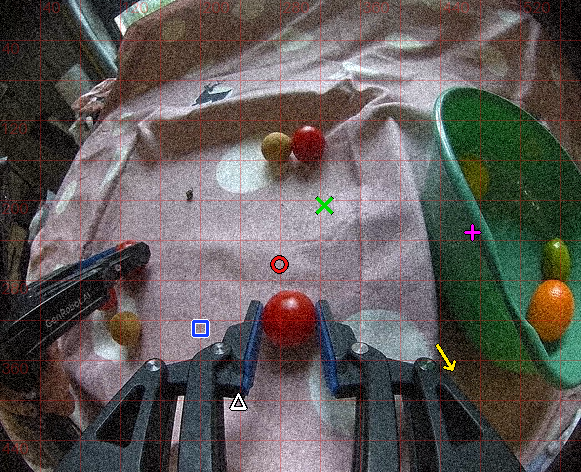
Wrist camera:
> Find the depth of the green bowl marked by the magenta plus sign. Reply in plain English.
About 2 inches.
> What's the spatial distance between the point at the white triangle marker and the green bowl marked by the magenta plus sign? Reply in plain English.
About 6 inches apart.
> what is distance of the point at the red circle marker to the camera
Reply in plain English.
I'd estimate 6 inches.
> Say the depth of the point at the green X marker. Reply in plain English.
It's 6 inches away.
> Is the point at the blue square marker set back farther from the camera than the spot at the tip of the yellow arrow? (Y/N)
Y
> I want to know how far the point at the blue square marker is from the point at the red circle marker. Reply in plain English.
It's about 3 inches.
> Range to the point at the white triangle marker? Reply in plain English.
It's about 4 inches away.
